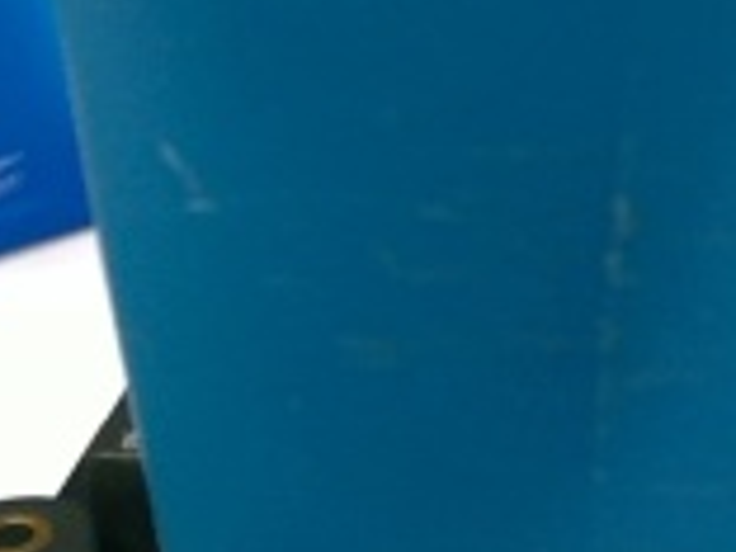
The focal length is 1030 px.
Prompt: Depth check: which is nearer the camera, point x=7, y=375 or point x=408, y=7?
Response: point x=408, y=7

Prompt: Quick one: point x=30, y=82 nearer the lens than point x=271, y=526?
Response: no

Prompt: What is the distance between the camera and point x=21, y=87?
Response: 37.5 cm

Prompt: Let me check the distance from point x=408, y=7 to point x=648, y=351.
Response: 2.0 cm

Prompt: What is the Euclidean distance between point x=7, y=375 and point x=271, y=526?
Response: 30.7 cm

Prompt: Give me the depth of point x=648, y=351.
Response: 4.9 cm

Prompt: camera to point x=662, y=16 distance pls
Response: 4.1 cm

Prompt: Point x=662, y=16 to point x=21, y=87, how far?
Response: 36.5 cm

